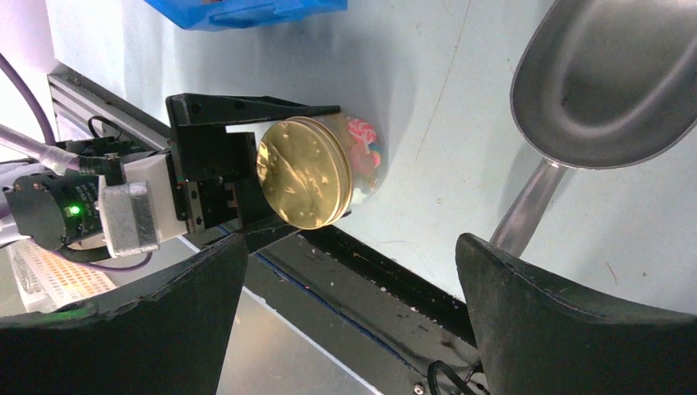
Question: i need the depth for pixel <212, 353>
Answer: 11 cm

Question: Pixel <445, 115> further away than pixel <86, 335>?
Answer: Yes

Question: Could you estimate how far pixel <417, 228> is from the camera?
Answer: 29 cm

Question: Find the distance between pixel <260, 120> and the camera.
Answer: 27 cm

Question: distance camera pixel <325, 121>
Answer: 26 cm

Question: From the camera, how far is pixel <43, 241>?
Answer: 25 cm

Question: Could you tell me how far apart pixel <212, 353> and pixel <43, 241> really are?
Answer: 22 cm

